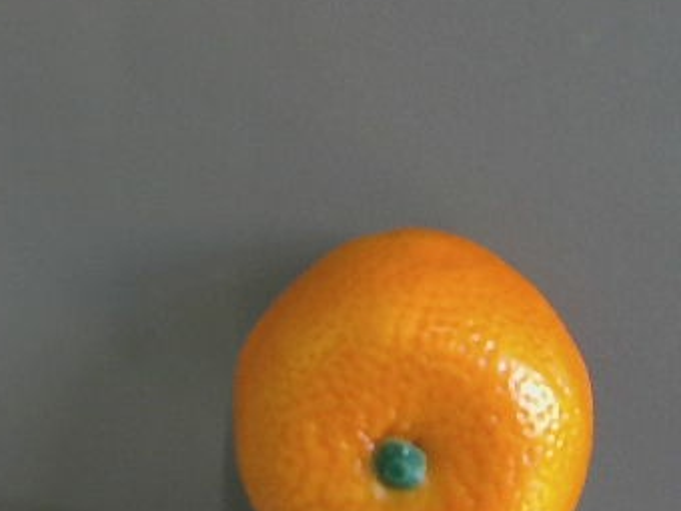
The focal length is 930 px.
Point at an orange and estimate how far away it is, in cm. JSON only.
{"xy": [413, 415], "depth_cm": 16.5}
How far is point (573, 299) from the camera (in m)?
0.215
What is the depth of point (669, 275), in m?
0.212
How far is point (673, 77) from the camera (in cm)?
21.1
